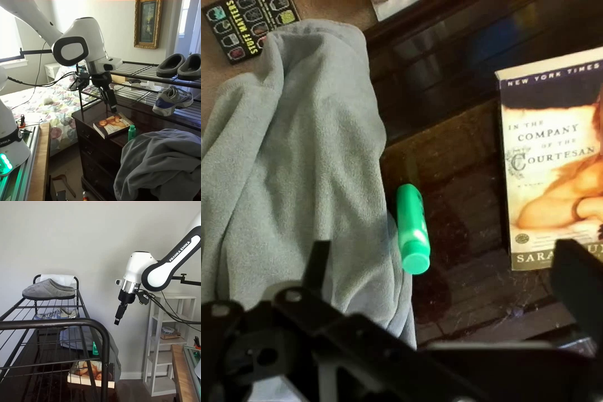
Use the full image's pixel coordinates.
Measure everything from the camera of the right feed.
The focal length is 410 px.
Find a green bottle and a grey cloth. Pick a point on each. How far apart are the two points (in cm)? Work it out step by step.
Green bottle: at (412, 223), depth ~ 34.2 cm
Grey cloth: at (309, 167), depth ~ 37.7 cm
Offset across the image ~ 10.3 cm
Depth offset = 37.7 - 34.2 = 3.5 cm
Distance = sqrt(offset across the image**2 + depth offset**2) = sqrt(10.3**2 + 3.5**2) = 10.9 cm
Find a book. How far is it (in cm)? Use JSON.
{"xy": [582, 161], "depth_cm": 34.9}
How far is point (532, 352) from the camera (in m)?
0.09
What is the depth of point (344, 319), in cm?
9.7
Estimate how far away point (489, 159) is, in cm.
38.1
